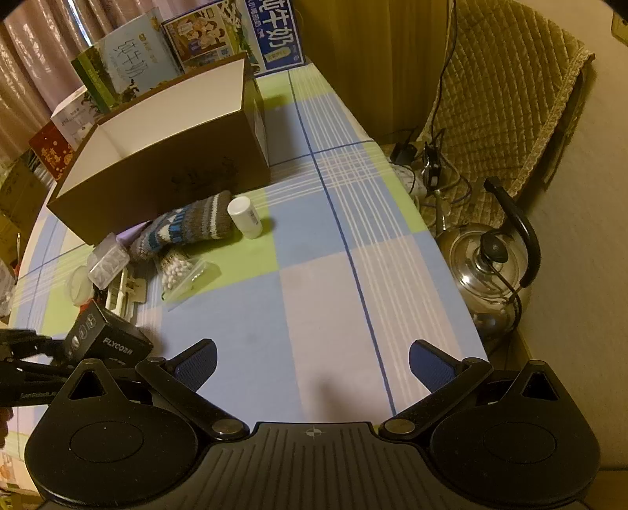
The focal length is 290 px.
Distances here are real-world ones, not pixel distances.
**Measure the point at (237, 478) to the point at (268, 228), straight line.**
Close to 0.317 m.

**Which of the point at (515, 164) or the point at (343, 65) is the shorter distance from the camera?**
The point at (515, 164) is nearer.

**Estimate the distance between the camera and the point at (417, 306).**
Roughly 0.263 m.

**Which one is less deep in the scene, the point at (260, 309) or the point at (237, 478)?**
Closer: the point at (237, 478)

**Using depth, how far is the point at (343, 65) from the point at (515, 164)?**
The distance is about 0.531 m.

